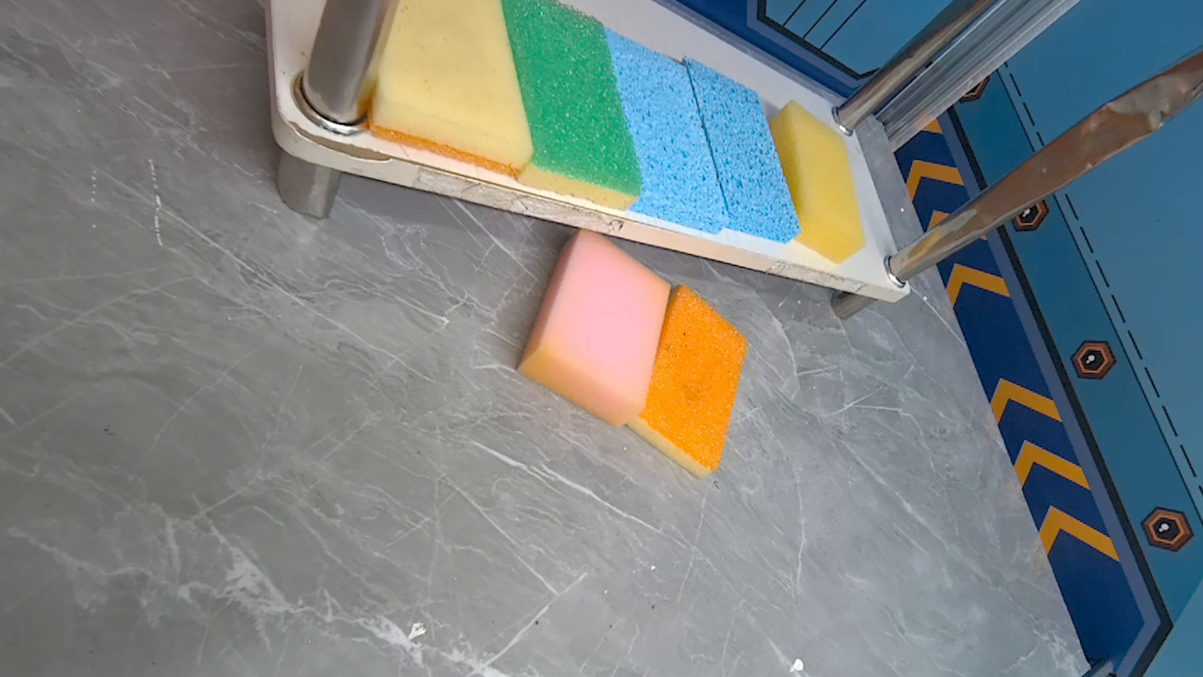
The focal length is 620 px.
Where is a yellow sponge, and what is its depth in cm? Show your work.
Location: (814, 152)
Edge pixels: (801, 106), (839, 261)
Size in pixels = sqrt((839 - 801)**2 + (261 - 106)**2) = 160 px
True size ~ 12.2 cm
Depth = focal length * true size / size in pixels = 620 * 12.2 / 160 = 47.3 cm
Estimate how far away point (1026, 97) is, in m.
0.804
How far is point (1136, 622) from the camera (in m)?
0.717
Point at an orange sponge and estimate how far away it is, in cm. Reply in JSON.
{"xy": [703, 349], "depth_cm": 43.6}
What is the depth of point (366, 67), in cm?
24.8
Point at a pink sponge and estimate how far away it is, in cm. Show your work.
Location: (598, 326)
Edge pixels: (574, 403), (630, 257)
Size in pixels = sqrt((630 - 574)**2 + (403 - 257)**2) = 156 px
True size ~ 9.9 cm
Depth = focal length * true size / size in pixels = 620 * 9.9 / 156 = 39.3 cm
